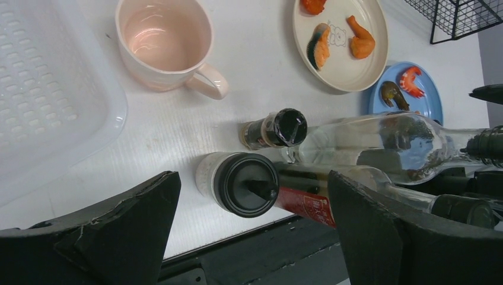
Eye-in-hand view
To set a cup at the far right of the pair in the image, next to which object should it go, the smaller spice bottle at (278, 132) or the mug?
the smaller spice bottle
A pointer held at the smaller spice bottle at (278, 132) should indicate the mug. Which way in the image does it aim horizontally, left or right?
left
